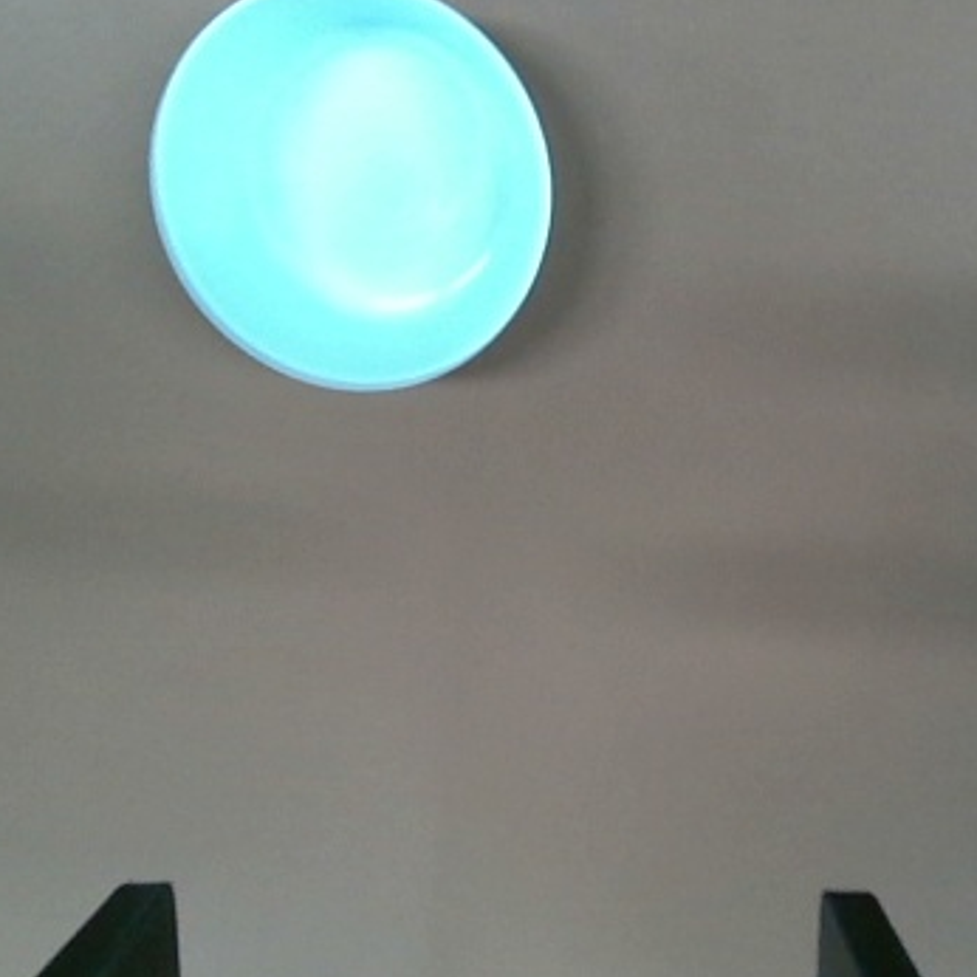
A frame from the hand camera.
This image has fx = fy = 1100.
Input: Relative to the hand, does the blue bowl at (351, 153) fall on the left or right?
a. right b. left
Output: b.
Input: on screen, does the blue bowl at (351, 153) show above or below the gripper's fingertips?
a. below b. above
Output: b.
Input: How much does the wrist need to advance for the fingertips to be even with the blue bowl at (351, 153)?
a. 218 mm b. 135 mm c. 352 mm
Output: a.
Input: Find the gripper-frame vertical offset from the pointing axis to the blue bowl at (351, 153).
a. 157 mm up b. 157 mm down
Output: a.
